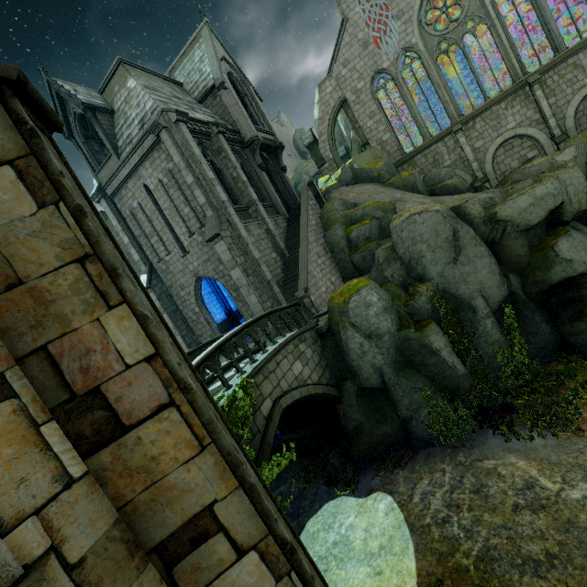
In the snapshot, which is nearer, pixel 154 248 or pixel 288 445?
pixel 288 445

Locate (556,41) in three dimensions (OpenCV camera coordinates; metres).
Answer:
(17.19, -16.47, 19.20)

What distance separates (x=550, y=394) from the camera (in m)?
10.8

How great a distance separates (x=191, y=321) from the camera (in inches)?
750

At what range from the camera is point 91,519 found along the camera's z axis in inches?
84.2

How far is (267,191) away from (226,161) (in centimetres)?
393

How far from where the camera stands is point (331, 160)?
88.8ft

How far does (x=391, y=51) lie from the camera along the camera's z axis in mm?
22891

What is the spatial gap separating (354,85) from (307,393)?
2577 centimetres

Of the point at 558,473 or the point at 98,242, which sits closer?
the point at 98,242

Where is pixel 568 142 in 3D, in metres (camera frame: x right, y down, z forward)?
(17.64, -9.69, 18.84)

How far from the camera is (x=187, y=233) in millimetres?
16891

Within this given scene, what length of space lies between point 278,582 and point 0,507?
2.19 m

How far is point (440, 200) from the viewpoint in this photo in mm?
18984

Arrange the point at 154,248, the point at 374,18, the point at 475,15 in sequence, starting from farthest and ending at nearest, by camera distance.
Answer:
the point at 374,18 → the point at 475,15 → the point at 154,248

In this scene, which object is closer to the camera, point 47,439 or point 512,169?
point 47,439

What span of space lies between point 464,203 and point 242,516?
13318mm

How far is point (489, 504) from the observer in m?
8.48

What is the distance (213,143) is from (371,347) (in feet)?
49.8

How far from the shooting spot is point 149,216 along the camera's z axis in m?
17.7

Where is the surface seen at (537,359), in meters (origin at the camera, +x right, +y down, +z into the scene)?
(9.82, 2.68, 11.84)

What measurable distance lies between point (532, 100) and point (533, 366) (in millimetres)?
19818

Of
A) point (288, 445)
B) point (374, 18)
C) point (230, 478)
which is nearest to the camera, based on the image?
point (230, 478)
